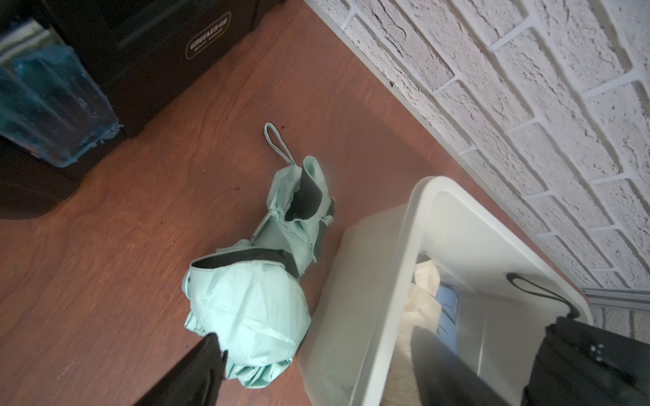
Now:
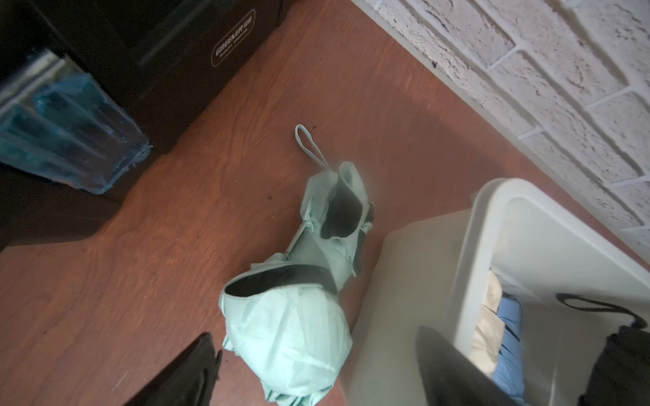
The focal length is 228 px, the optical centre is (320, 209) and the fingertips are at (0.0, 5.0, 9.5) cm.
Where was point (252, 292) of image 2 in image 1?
[218, 265]
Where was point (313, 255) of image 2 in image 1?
[277, 241]
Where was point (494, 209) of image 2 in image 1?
[424, 200]
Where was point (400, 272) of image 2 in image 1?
[355, 258]
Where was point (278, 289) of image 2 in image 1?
[243, 263]
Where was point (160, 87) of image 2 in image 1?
[135, 70]
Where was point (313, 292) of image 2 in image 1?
[276, 269]
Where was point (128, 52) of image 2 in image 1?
[110, 33]
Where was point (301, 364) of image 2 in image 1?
[262, 336]
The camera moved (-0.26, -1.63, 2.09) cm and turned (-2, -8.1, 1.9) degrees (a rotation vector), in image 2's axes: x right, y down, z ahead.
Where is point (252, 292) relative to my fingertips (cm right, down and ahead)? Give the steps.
Match in image 1: (218, 265)
Lens distortion: small
Without the rotation = (218, 265) rotated by (2, 8.1, -1.9) degrees = (257, 257)
Disparity in y = 257 - 292 = -35 px
Pixels from centre = 257 - 209 = 48 px
Depth = (focal length * move down - pixels from centre * move ahead) / disparity = (228 * (-1.63) - 48 * 2.09) / (-35) = (-371.64 - 100.32) / (-35) = -471.96 / (-35) = 13.5 cm
Right of the camera ~ -4.0 cm
Down from the camera ~ 4.6 cm
From the fingertips = (right, down, depth) - fingertips = (-4.0, 4.6, 13.5) - (0.0, 5.0, 9.5) = (-4.0, -0.4, 4.0) cm
If I closed now, would that point be between the fingertips? no
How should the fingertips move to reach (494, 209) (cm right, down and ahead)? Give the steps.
Match in image 1: (424, 200)
Lens distortion: small
Without the rotation = (424, 200) rotated by (2, 8.1, -1.9) degrees = (466, 187)
Disparity in x = 466 - 494 = -28 px
Pixels from centre = 466 - 320 = 146 px
Depth = (focal length * move right - pixels from centre * move ahead) / disparity = (228 * (-0.26) - 146 * 2.09) / (-28) = (-59.28 - 305.14) / (-28) = -364.42 / (-28) = 13.0 cm
Right of the camera = (x - centre x) * depth / focal length = (494 - 320) * 13.0 / 228 = 9.9 cm
Down from the camera = (y - centre y) * depth / focal length = (209 - 209) * 13.0 / 228 = 0.0 cm
From the fingertips = (right, down, depth) - fingertips = (9.9, 0.0, 13.0) - (0.0, 5.0, 9.5) = (9.9, -5.0, 3.5) cm
If I closed now, would that point be between the fingertips? no
